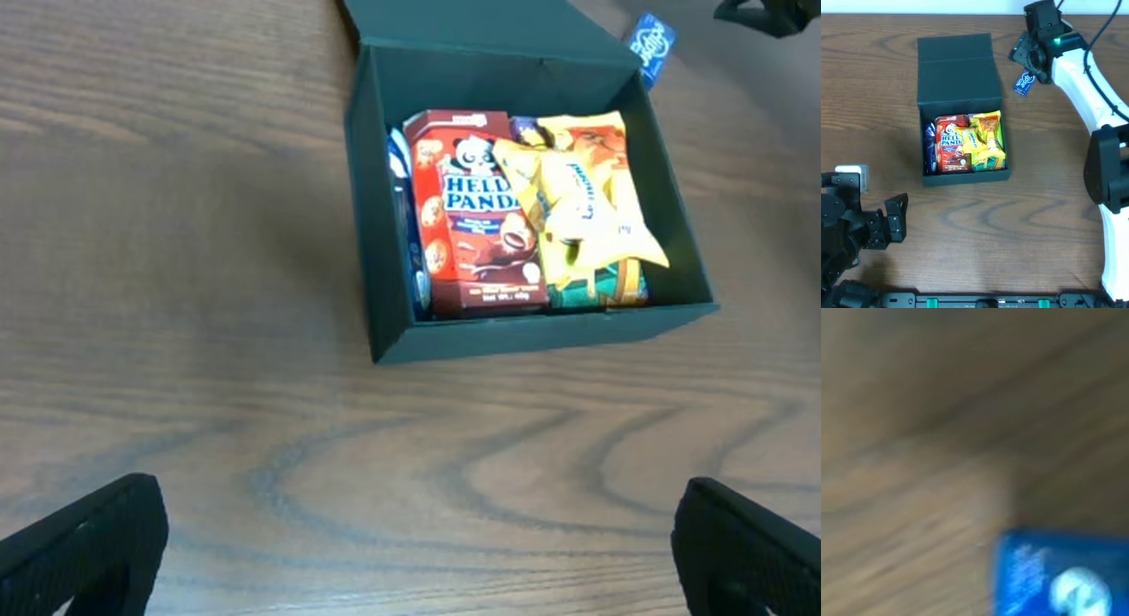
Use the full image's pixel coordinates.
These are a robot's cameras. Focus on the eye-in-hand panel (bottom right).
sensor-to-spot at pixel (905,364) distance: 7.2 in
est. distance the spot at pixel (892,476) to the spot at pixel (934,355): 1.3 in
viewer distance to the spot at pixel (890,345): 7.2 in
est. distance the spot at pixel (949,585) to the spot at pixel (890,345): 2.6 in
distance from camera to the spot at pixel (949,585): 6.9 in
